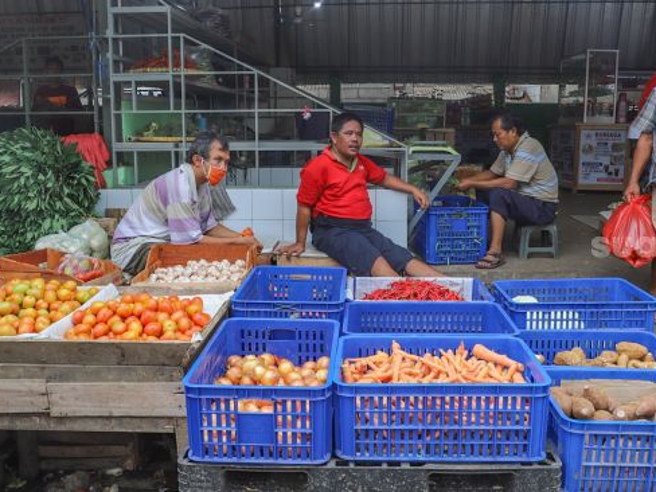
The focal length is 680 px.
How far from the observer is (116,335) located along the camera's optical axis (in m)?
3.29

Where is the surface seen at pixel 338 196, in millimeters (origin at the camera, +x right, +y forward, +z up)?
(76, 5001, 362)

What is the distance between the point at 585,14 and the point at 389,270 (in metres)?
10.4

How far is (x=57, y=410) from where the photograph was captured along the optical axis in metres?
3.10

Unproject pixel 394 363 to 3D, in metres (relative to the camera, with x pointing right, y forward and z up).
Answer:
(0.27, 2.69, -0.47)

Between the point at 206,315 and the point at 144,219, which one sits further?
the point at 144,219

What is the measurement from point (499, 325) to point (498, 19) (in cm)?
1124

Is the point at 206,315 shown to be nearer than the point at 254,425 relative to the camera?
No

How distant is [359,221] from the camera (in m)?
5.07

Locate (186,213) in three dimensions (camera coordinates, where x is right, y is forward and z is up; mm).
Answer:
(-957, 4653, 223)

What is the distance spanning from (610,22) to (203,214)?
431 inches

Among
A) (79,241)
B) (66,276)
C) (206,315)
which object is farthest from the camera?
(79,241)

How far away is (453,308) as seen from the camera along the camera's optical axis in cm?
346

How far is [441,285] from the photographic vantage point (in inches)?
156

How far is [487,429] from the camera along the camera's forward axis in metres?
2.28

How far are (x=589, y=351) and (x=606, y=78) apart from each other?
8205 millimetres

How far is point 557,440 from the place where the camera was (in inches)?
96.1

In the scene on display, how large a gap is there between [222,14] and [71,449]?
5906mm

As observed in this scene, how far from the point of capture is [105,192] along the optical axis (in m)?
5.89

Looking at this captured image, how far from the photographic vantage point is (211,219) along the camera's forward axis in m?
5.09

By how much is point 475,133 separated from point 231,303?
1062 centimetres

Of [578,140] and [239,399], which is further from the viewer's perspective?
[578,140]

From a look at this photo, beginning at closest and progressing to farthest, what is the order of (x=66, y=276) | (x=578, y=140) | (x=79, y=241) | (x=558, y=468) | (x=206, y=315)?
(x=558, y=468) < (x=206, y=315) < (x=66, y=276) < (x=79, y=241) < (x=578, y=140)
